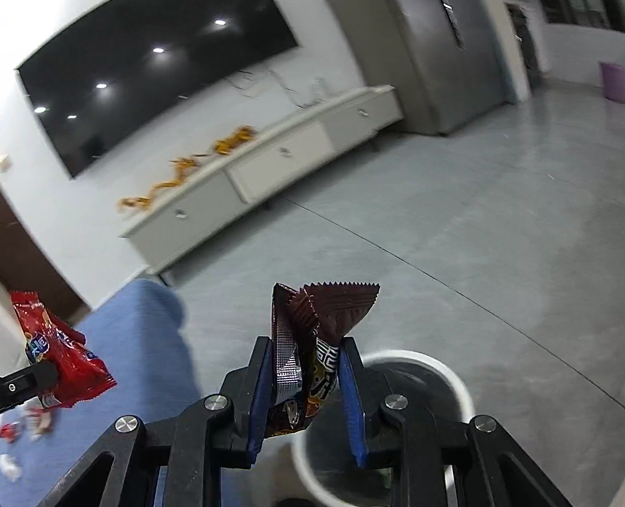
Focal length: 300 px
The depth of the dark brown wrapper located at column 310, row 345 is 0.11 m.
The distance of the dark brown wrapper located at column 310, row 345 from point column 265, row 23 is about 1.95 m.
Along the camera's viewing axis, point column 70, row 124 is 1.10 m out.
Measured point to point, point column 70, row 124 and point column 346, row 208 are 1.58 m apart.
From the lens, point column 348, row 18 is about 1.52 m away.
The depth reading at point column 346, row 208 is 1.40 m.
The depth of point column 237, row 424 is 0.07 m.
